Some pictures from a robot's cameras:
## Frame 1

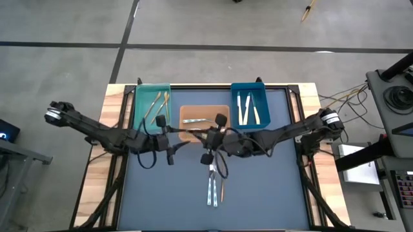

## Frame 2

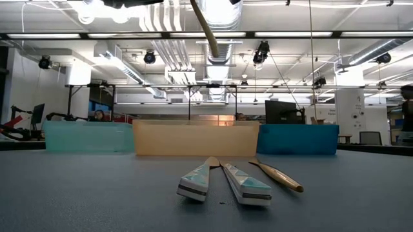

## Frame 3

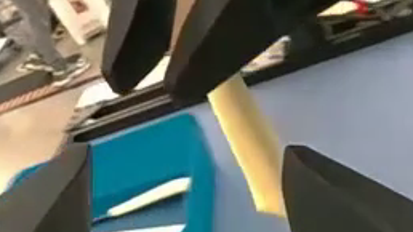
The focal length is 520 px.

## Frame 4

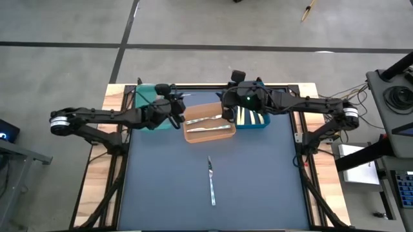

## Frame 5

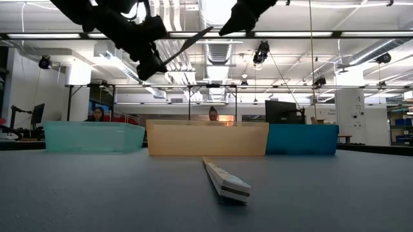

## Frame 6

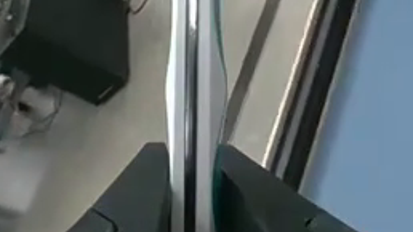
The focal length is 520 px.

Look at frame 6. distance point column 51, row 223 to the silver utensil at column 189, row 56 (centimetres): 243.3
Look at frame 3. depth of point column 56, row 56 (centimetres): 368.4
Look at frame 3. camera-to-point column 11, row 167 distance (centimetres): 281.0
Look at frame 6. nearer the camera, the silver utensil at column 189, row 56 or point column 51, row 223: silver utensil at column 189, row 56
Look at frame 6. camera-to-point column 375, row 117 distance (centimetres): 35.2
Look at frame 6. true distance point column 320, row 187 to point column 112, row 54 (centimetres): 212.7
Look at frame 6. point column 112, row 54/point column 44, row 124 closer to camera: point column 112, row 54
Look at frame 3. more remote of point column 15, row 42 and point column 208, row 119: point column 15, row 42
